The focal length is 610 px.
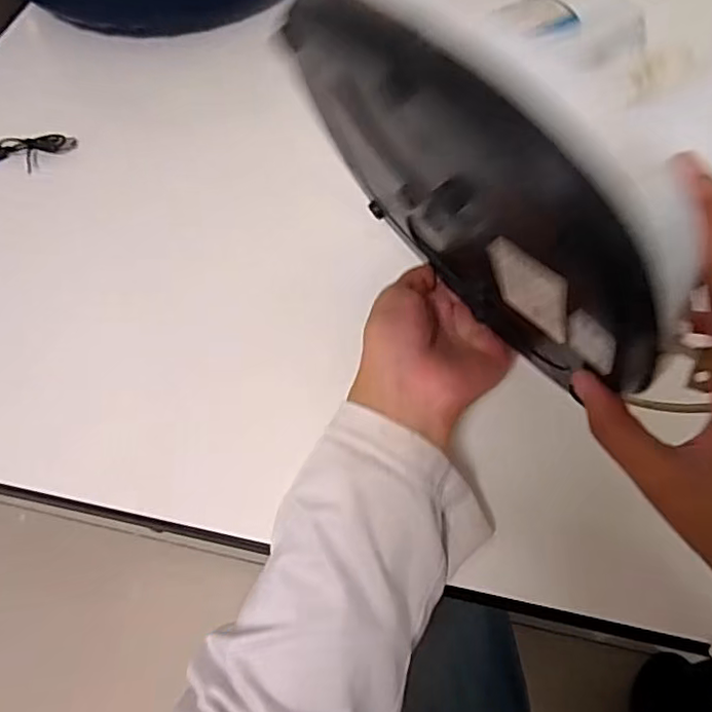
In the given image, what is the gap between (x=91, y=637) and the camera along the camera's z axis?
1354mm

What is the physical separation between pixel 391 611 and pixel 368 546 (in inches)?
1.25

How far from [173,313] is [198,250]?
67 mm

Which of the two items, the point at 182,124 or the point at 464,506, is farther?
the point at 182,124

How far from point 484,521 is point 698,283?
0.165 metres

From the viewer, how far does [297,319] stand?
0.631 m

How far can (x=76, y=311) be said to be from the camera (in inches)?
21.51

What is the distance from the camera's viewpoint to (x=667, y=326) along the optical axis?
19.8cm

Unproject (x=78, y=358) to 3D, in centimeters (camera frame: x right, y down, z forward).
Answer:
(-25.3, 0.1, 55.6)

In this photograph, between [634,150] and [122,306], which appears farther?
[122,306]

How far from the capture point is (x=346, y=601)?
268 millimetres

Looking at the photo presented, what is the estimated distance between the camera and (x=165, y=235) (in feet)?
1.868

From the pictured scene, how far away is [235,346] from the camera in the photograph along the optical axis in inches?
24.71

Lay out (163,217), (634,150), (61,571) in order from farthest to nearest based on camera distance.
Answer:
1. (61,571)
2. (163,217)
3. (634,150)

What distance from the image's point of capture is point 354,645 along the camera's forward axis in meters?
0.270

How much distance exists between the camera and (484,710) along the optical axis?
486 millimetres

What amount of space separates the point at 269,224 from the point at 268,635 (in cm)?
42.1

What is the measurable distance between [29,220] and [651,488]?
49.2 centimetres

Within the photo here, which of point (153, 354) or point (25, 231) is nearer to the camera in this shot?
point (25, 231)

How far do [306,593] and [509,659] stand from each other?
1.102 feet

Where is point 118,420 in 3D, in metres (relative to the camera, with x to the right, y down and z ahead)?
(-0.228, 0.061, 0.588)

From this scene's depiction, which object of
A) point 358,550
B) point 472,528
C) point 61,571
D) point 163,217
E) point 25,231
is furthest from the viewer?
point 61,571

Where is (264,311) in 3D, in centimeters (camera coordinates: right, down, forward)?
(-9.5, -4.6, 62.5)
